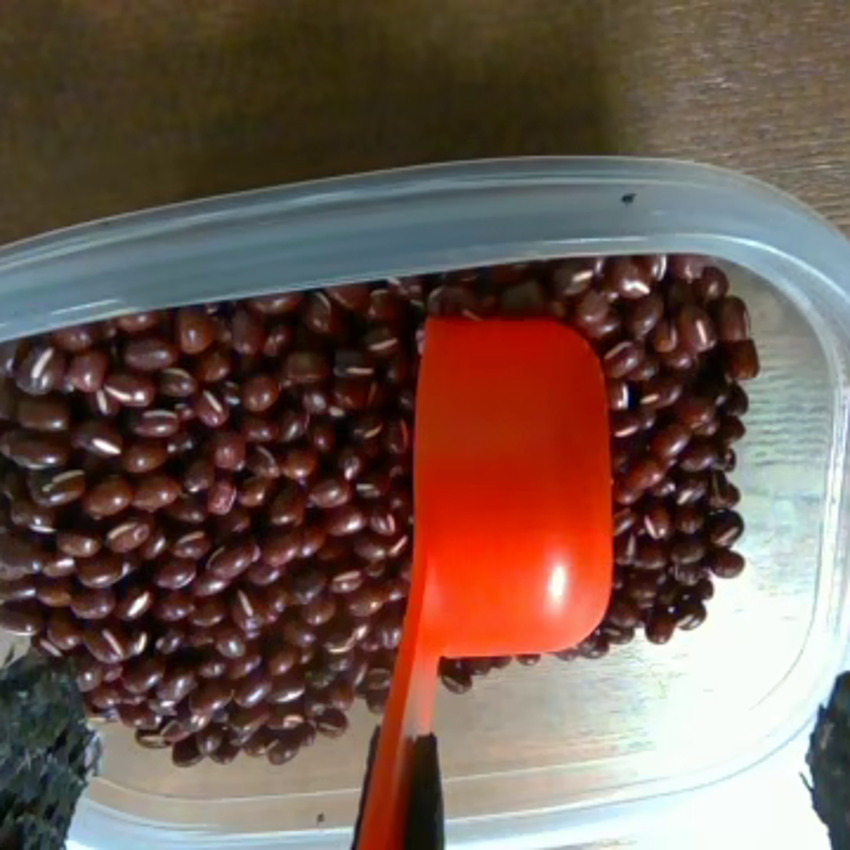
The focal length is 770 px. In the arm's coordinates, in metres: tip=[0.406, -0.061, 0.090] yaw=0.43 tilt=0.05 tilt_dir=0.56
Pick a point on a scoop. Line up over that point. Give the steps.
Scoop: at (511, 482)
Where the gripper would land: (454, 617)
Gap right in the image ≈ 0.008 m
Gap up in the image ≈ 0.018 m
Image right, in the arm's axes = (cos(yaw), sin(yaw)) = (cos(0.43), sin(0.43)) = (0.909, 0.417)
Image up, in the arm's axes = (-sin(yaw), cos(yaw)) = (-0.417, 0.909)
Move = gap right × image right + gap up × image up = 0.008 × (0.909, 0.417) + 0.018 × (-0.417, 0.909) = (0.000, 0.020) m
Goal = tip + move = (0.406, -0.061) + (0.000, 0.020) = (0.406, -0.041) m
Length of the move = √(0.000² + 0.020²) = 0.02000 m
Lined up to begin with (within 0.02 m)? 0.02000 ≥ 0.02, so no
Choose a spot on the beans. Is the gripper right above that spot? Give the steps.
Beans: at (185, 520)
Where the gripper would land: (454, 617)
Gap right in the image ≈ -0.044 m
Gap up in the image ≈ 0.002 m
Image right, in the arm's axes = (cos(yaw), sin(yaw)) = (cos(0.43), sin(0.43)) = (0.909, 0.417)
Image up, in the arm's axes = (-sin(yaw), cos(yaw)) = (-0.417, 0.909)
Move = gap right × image right + gap up × image up = -0.044 × (0.909, 0.417) + 0.002 × (-0.417, 0.909) = (-0.041, -0.017) m
Goal = tip + move = (0.406, -0.061) + (-0.041, -0.017) = (0.365, -0.078) m
Length of the move = √((-0.041)² + (-0.017)²) = 0.044 m
Lined up (within 0.02 m)? 0.044 ≥ 0.02, so no
